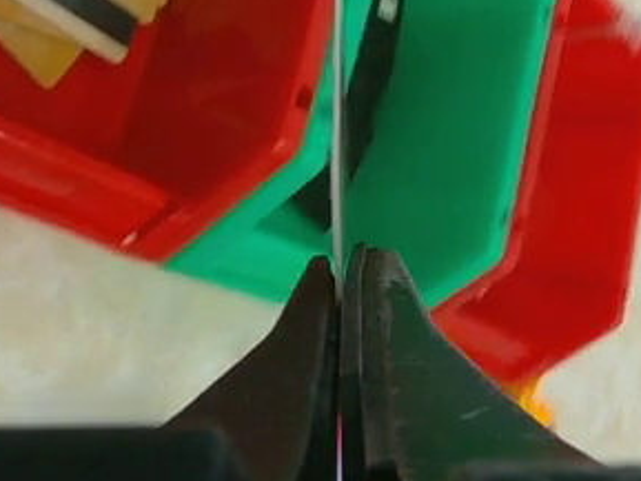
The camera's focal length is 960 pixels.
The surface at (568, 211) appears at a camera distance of 0.485 meters.
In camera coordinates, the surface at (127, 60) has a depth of 0.330 meters.
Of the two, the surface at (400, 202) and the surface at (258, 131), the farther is the surface at (400, 202).
